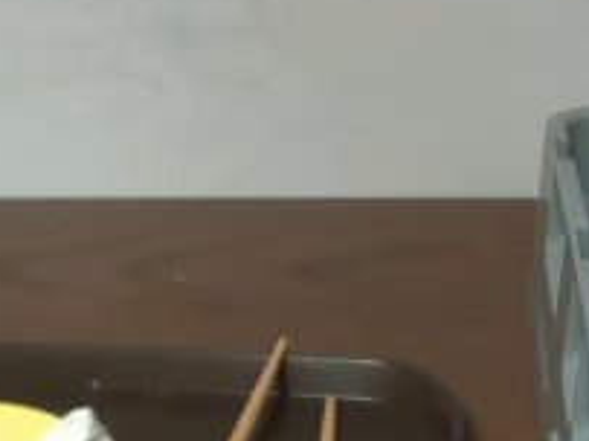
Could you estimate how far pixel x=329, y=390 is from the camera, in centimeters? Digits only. 41.4
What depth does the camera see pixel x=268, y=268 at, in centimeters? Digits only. 54.1
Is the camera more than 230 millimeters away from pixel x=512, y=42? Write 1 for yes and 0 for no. 1
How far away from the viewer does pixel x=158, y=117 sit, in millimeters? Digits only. 622
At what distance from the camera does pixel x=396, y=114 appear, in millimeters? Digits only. 586
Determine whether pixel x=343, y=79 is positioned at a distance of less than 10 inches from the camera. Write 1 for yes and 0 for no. 0
